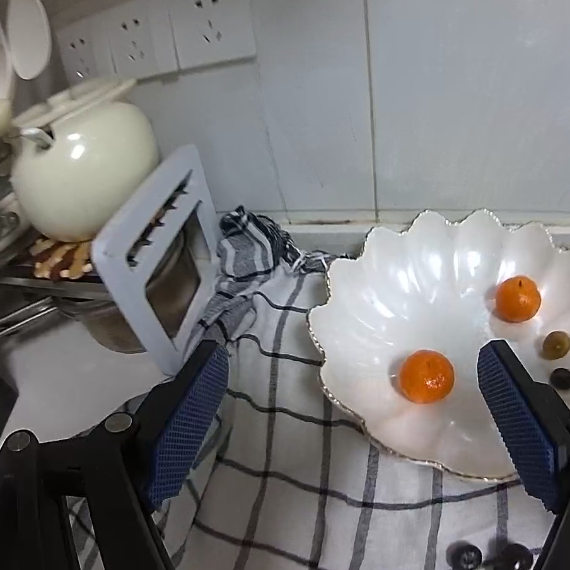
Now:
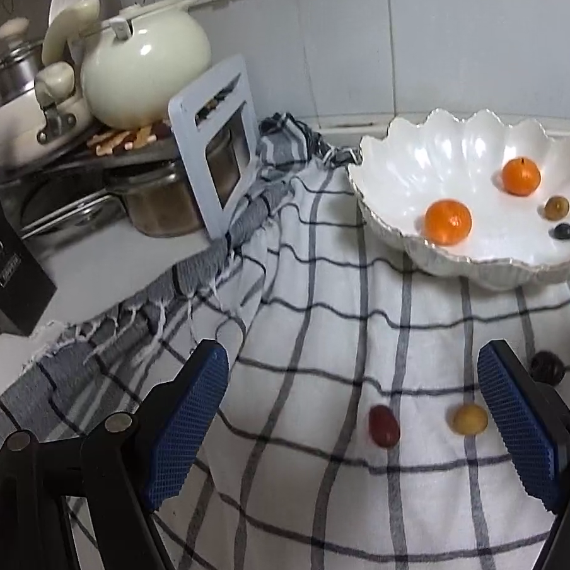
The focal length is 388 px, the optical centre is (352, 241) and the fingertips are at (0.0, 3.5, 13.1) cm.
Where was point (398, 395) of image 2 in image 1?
out of view
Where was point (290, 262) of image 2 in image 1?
[247, 415]
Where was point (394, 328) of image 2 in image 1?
[355, 506]
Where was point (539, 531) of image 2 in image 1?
out of view
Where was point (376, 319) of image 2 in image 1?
[334, 502]
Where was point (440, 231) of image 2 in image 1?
[415, 392]
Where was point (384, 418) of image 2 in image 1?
out of view
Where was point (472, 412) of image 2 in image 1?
out of view
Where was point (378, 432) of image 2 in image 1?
out of view
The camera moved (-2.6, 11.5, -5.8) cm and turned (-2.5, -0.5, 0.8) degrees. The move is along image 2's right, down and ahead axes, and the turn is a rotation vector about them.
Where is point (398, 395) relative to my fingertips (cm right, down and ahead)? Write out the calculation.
Match in image 1: out of view, so can't triangulate
Depth ≈ 25.7 cm
Right of the camera ≈ 3.3 cm
Down from the camera ≈ 10.9 cm
Offset = (right, down, depth) - fingertips = (3.3, 10.9, 25.7) - (0.0, 3.5, 13.1) = (3.3, 7.4, 12.6) cm
Between the fingers? no
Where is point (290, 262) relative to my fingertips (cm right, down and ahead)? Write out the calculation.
Match in image 1: (247, 415)
Lens distortion: too large to triangulate
Depth ≈ 36.4 cm
Right of the camera = (x - centre x) × depth / focal length = (290 - 352) × 36.4 / 388 = -5.8 cm
Down from the camera = (y - centre y) × depth / focal length = (262 - 241) × 36.4 / 388 = 2.0 cm
Offset = (right, down, depth) - fingertips = (-5.8, 2.0, 36.4) - (0.0, 3.5, 13.1) = (-5.8, -1.5, 23.3) cm
Between the fingers? no
